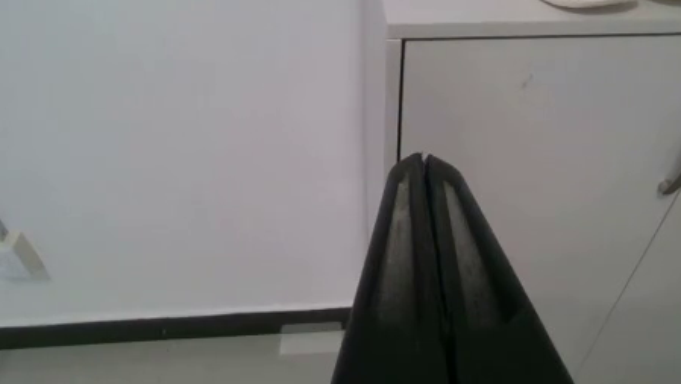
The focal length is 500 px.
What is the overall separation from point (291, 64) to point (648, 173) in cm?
44.3

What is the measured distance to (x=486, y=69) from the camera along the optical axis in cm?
33.3

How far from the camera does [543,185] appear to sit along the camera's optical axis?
0.413 metres

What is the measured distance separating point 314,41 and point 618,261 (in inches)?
17.44

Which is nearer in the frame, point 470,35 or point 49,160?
point 470,35

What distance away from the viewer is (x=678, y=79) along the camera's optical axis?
0.348 metres

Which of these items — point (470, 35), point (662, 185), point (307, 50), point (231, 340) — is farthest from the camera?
point (231, 340)

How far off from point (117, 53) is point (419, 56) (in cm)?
47.0

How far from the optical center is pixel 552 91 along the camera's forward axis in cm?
34.9

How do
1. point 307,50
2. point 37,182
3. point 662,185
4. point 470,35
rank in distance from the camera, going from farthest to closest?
1. point 37,182
2. point 307,50
3. point 662,185
4. point 470,35

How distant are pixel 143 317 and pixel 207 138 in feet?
1.538

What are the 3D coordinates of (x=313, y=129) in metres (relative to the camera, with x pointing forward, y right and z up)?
(0.727, -0.040, 0.090)

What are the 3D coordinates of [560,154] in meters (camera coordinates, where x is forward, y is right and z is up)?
(0.390, 0.179, 0.031)

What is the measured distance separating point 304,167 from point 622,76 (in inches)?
19.90

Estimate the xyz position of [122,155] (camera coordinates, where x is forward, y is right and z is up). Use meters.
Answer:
(0.749, -0.318, 0.053)

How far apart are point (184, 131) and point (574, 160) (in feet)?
1.750

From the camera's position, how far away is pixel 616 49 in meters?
0.329

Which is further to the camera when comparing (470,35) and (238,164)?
(238,164)

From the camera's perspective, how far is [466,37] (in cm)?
32.0

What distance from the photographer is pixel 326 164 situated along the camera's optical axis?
770 millimetres

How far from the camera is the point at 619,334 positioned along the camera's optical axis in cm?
59.7

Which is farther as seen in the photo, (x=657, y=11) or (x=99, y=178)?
(x=99, y=178)

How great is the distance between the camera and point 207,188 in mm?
796
